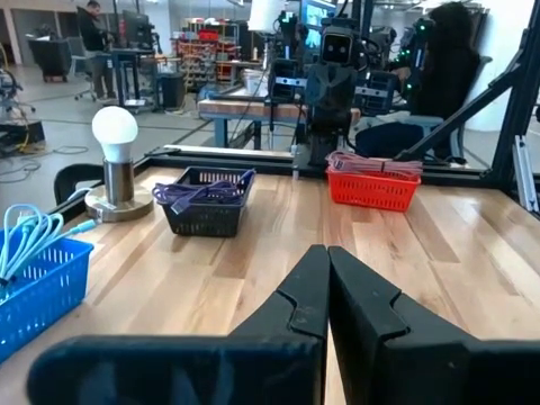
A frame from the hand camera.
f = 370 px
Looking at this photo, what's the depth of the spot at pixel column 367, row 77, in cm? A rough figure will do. Approximately 57 cm.
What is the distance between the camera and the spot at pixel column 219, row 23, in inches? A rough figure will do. Estimated at 177 in.
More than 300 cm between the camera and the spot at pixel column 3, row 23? Yes
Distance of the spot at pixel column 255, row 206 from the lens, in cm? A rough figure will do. Estimated at 61 cm.
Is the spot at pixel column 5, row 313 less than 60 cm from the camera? Yes
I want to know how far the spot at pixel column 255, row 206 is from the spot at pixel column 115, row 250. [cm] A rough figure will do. 23 cm
